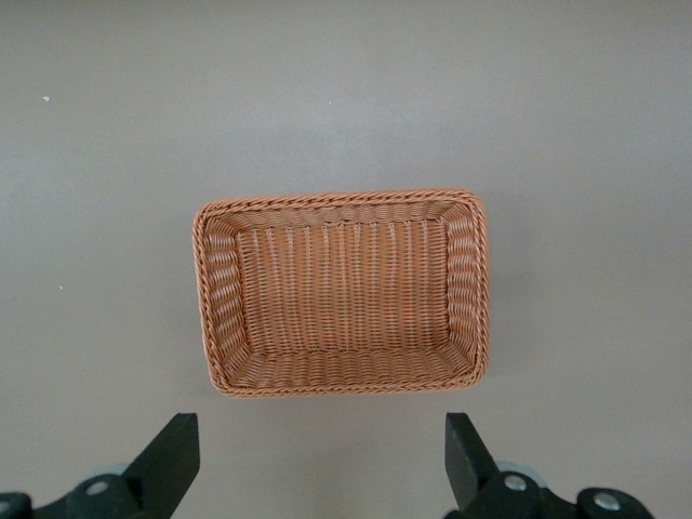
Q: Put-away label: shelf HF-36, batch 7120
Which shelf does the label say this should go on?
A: Shelf HF-36
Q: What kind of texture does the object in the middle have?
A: It has a woven, wicker-like texture with a braided rim.
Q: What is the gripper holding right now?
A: The gripper isn't holding anything; its two black fingers are apart with nothing between them.
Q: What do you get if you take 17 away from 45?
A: Taking 17 away from 45 leaves 28.
Q: Estimate depth: the brown basket at (335, 201). Tell me briefly.
A: Depth: 489 mm.
Q: Does the surface at (226, 155) fall at a range of less than 420 mm from the camera? Write 1 for yes and 0 for no.
A: 0
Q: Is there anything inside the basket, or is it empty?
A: The basket is empty.
